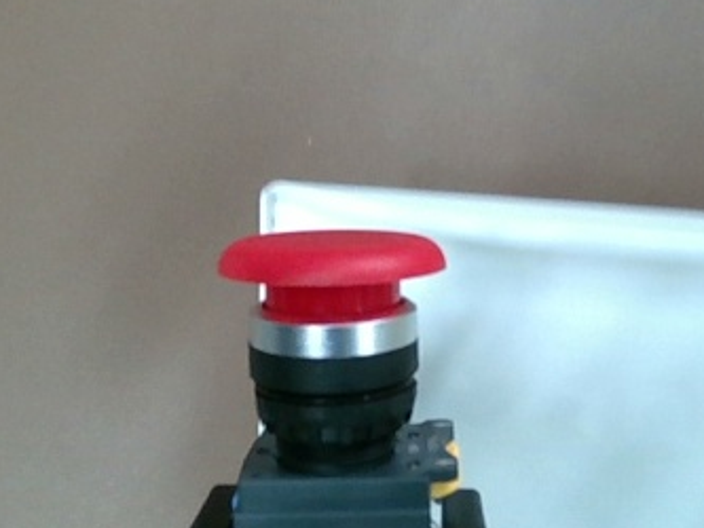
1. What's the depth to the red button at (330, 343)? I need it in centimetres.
13.4cm
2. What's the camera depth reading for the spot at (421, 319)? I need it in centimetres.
26.5cm
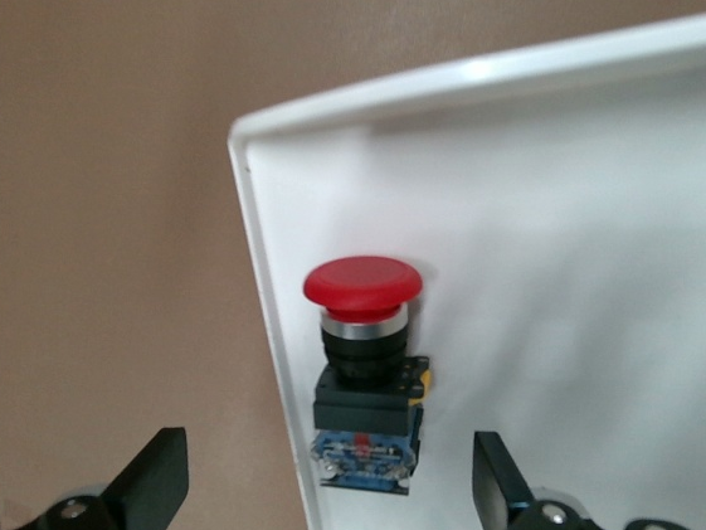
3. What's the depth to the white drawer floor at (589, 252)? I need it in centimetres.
17.6cm
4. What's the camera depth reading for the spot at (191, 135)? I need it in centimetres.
33.0cm
